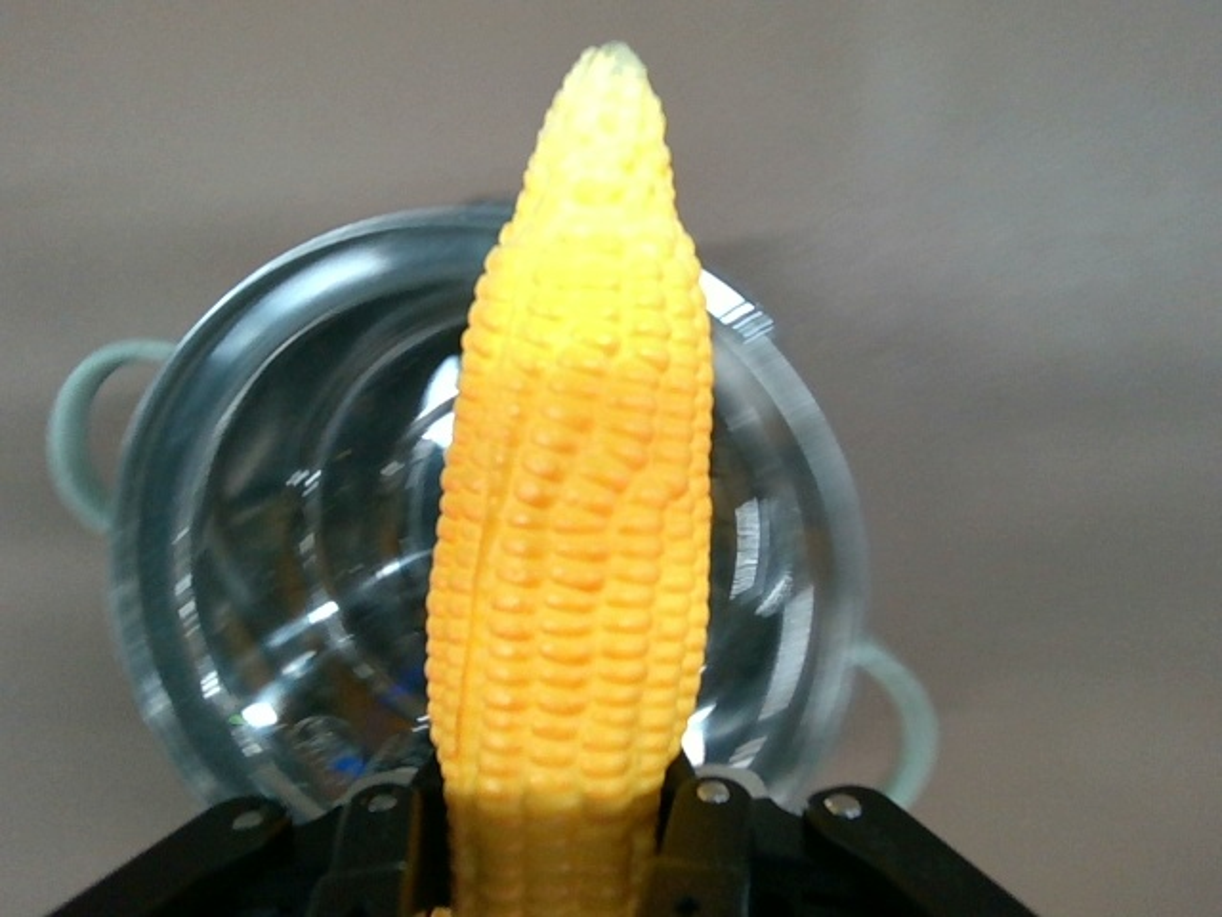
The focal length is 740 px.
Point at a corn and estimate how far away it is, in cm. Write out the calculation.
Location: (569, 562)
Edge pixels: (444, 477), (707, 485)
Span in the image = √((707 - 444)² + (485 - 477)²) = 263 px
True span ≈ 4.5 cm
Depth = focal length × true span / span in the image = 740 × 4.5 / 263 = 12.7 cm
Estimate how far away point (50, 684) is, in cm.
40.6
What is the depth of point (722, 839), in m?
0.102
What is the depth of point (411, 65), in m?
0.337
